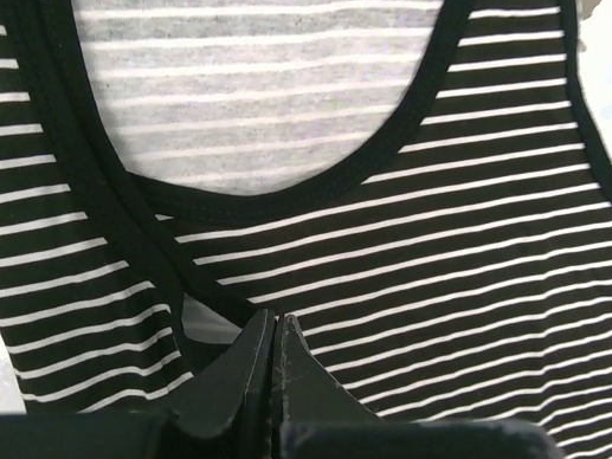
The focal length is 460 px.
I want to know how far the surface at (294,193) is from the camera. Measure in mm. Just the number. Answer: 177
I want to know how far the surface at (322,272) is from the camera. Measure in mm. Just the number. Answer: 186
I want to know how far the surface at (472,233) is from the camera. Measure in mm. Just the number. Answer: 201
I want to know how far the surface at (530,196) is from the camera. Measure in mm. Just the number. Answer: 205
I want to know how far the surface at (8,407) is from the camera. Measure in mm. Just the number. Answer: 163
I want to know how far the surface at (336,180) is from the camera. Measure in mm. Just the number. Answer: 181
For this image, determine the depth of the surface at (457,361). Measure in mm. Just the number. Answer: 209
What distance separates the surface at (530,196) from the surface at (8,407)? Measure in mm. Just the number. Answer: 227
